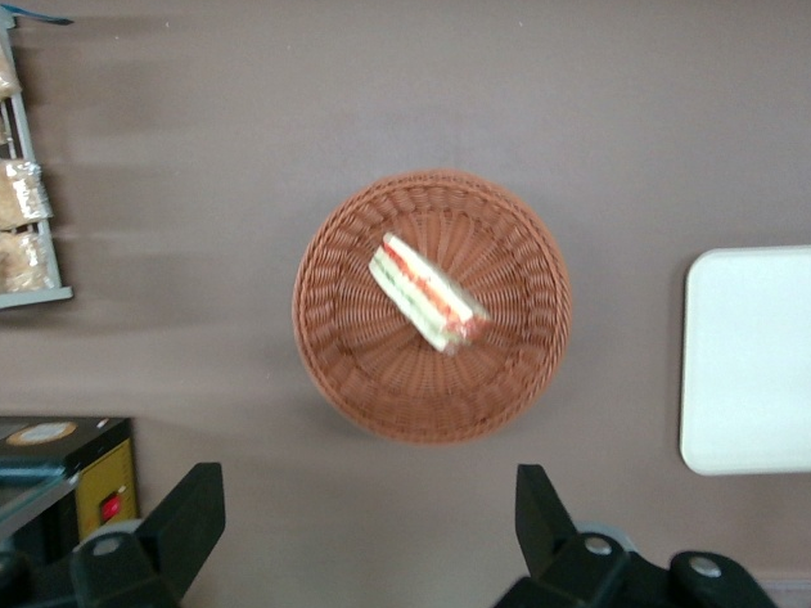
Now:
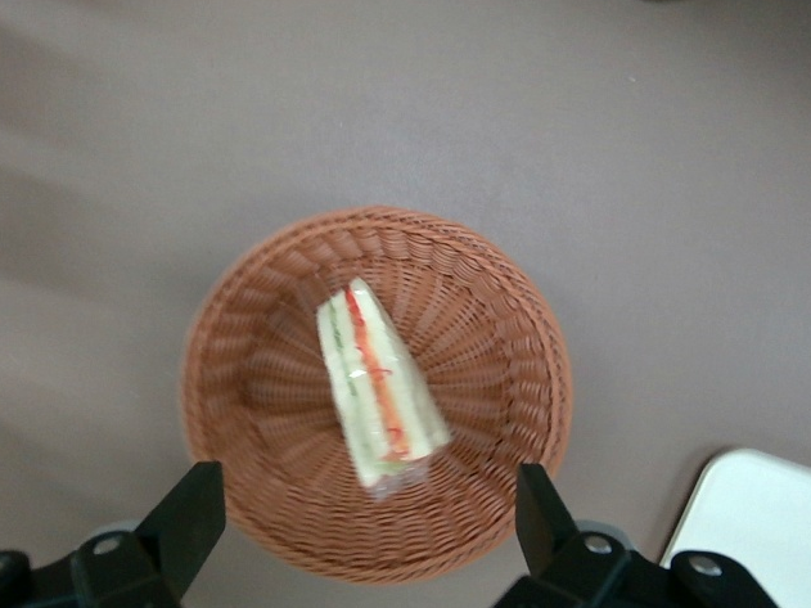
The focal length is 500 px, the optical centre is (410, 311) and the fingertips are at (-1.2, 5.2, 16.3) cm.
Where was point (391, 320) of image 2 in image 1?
[419, 252]
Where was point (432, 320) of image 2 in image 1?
[447, 244]
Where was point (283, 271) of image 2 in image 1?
[336, 249]
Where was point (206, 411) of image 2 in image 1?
[322, 361]
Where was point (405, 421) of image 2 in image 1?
[451, 302]
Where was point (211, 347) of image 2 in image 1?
[308, 318]
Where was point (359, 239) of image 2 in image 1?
[377, 207]
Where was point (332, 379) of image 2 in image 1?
[395, 301]
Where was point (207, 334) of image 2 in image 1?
[303, 309]
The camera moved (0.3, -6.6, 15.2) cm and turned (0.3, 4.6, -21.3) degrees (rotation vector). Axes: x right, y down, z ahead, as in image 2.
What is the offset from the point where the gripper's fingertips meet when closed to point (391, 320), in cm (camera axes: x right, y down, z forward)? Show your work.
In image 1: (419, 252)
Lens distortion: small
With the camera's turn undone = (419, 252) rotated by (-0.3, -4.6, 21.3) degrees = (400, 255)
Shift in y = 255 - 320 = -65 px
Pixels from centre = 255 - 311 = -56 px
Depth = (focal length * move down - pixels from centre * move ahead) / shift = (500 * (-6.6) - (-56) * 15.2) / (-65) = (-3300 - (-851.2)) / (-65) = -2448.8 / (-65) = 37.7 cm
Right of the camera = (x - centre x) * depth / focal length = (391 - 410) * 37.7 / 500 = -1.4 cm
Down from the camera = (y - centre y) * depth / focal length = (320 - 311) * 37.7 / 500 = 0.7 cm
From the fingertips = (right, down, depth) - fingertips = (-1.4, 0.7, 37.7) - (-1.2, 5.2, 16.3) = (-0.2, -4.5, 21.4) cm
Between the fingers? no
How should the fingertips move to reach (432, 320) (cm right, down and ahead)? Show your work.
In image 1: (447, 244)
Lens distortion: small
With the camera's turn undone = (447, 244) rotated by (-0.3, -4.6, 21.3) degrees = (429, 257)
Shift in y = 257 - 320 = -63 px
Pixels from centre = 257 - 311 = -54 px
Depth = (focal length * move down - pixels from centre * move ahead) / shift = (500 * (-6.6) - (-54) * 15.2) / (-63) = (-3300 - (-820.8)) / (-63) = -2479.2 / (-63) = 39.4 cm
Right of the camera = (x - centre x) * depth / focal length = (432 - 410) * 39.4 / 500 = 1.7 cm
Down from the camera = (y - centre y) * depth / focal length = (320 - 311) * 39.4 / 500 = 0.7 cm
From the fingertips = (right, down, depth) - fingertips = (1.7, 0.7, 39.4) - (-1.2, 5.2, 16.3) = (2.9, -4.5, 23.1) cm
Between the fingers? no
